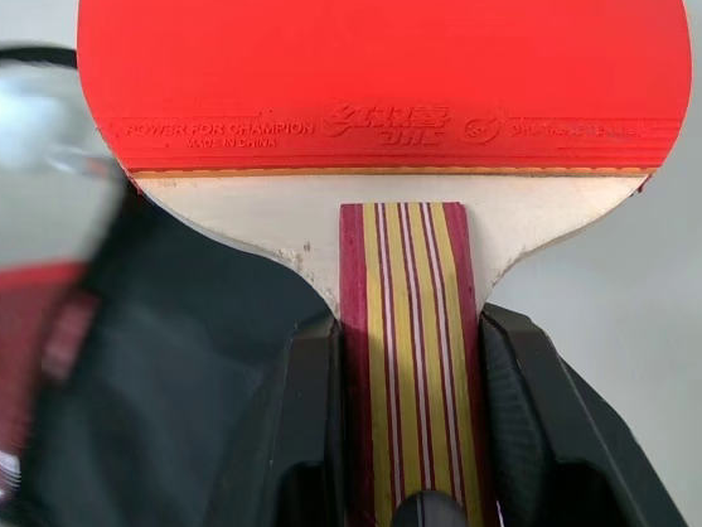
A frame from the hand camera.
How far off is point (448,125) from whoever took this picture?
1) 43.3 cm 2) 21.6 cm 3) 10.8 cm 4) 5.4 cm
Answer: 3
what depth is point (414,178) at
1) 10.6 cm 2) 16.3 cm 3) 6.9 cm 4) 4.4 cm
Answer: 1
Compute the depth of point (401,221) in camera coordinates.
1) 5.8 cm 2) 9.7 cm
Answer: 2
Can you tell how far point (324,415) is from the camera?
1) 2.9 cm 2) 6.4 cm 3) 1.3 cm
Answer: 2
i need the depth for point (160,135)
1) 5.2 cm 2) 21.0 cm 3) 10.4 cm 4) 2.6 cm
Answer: 3
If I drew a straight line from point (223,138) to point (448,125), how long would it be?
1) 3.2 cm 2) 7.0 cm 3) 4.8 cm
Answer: 3
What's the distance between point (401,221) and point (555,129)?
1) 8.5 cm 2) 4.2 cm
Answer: 2
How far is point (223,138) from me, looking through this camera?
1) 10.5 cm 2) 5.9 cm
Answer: 1
